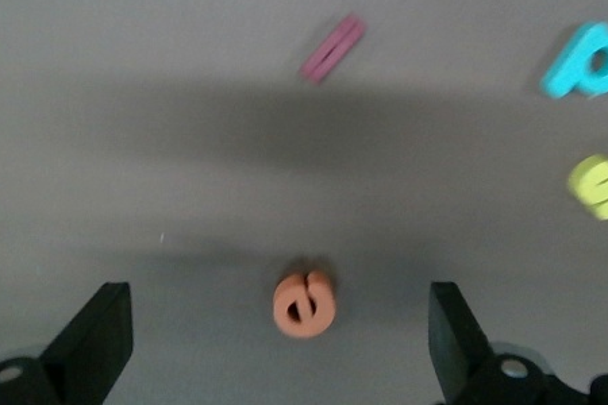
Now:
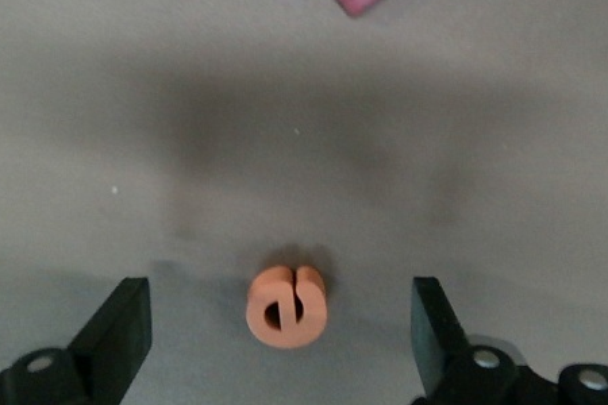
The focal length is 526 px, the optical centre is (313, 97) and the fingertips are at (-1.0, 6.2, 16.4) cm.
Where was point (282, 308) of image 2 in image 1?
[300, 306]
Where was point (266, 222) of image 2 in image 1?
[280, 236]
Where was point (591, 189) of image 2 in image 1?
[515, 179]
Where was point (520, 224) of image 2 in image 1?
[470, 214]
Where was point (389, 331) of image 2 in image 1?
[386, 312]
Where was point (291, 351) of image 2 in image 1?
[311, 339]
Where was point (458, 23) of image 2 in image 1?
[393, 75]
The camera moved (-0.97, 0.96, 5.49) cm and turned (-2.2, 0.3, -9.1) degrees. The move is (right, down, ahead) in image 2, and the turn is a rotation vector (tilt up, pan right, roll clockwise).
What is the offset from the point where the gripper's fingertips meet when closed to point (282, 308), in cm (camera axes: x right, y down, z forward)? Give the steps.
Match in image 1: (300, 306)
Lens distortion: small
Without the rotation = (300, 306) rotated by (2.2, -0.3, 9.1) degrees = (267, 278)
Disparity in y = 278 − 308 = -30 px
Pixels from centre = 278 − 97 = 181 px
Depth = (focal length × move down − pixels from centre × move ahead) ÷ disparity = (526 × 0.96 − 181 × 5.49) ÷ (-30) = (504.96 − 993.69) ÷ (-30) = -488.73 ÷ (-30) = 16.3 cm
Right of the camera = (x − centre x) × depth ÷ focal length = (282 − 313) × 16.3 ÷ 526 = -1.0 cm
Down from the camera = (y − centre y) × depth ÷ focal length = (308 − 97) × 16.3 ÷ 526 = 6.5 cm
From the fingertips = (right, down, depth) − fingertips = (-1.0, 6.5, 16.3) − (-1.0, 6.2, 16.4) = (0.0, 0.3, -0.1) cm
Between the fingers? yes
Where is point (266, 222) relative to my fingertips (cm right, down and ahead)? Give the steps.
Match in image 1: (280, 236)
Lens distortion: small, but the shift is too small to rely on once the turn is undone
Depth by eye ≈ 16.1 cm
Right of the camera = (x − centre x) × depth ÷ focal length = (266 − 313) × 16.1 ÷ 526 = -1.4 cm
Down from the camera = (y − centre y) × depth ÷ focal length = (222 − 97) × 16.1 ÷ 526 = 3.8 cm
From the fingertips = (right, down, depth) − fingertips = (-1.4, 3.8, 16.1) − (-1.0, 6.2, 16.4) = (-0.4, -2.4, -0.3) cm
Between the fingers? no
